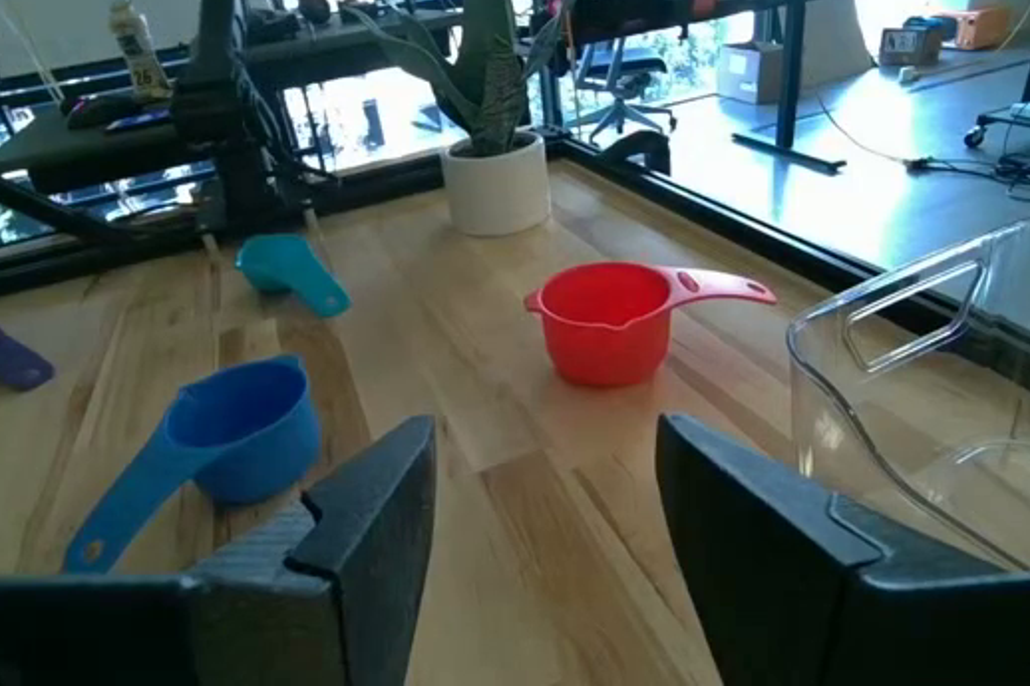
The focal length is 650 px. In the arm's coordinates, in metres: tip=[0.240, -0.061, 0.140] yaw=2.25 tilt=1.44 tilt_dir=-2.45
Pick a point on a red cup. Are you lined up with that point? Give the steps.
Red cup: at (607, 301)
Going straight down, the gripper lands: below the picture
Error right in the picture ≈ 0.047 m
Error up in the picture ≈ 0.277 m
Picture right, in the arm's axes = (cos(yaw), sin(yaw)) = (cos(2.25), sin(2.25)) = (-0.628, 0.778)
Picture up, in the arm's axes = (-sin(yaw), cos(yaw)) = (-0.778, -0.628)
Move = error right * picture right + error up * picture up = 0.047 * (-0.628, 0.778) + 0.277 * (-0.778, -0.628) = (-0.245, -0.137) m
Goal = tip + move = (0.240, -0.061) + (-0.245, -0.137) = (-0.005, -0.198) m
Distance to move = sqrt((-0.245)^2 + (-0.137)^2) = 0.281 m
Lined up (within 0.02 m)? 0.281 >= 0.02, so no
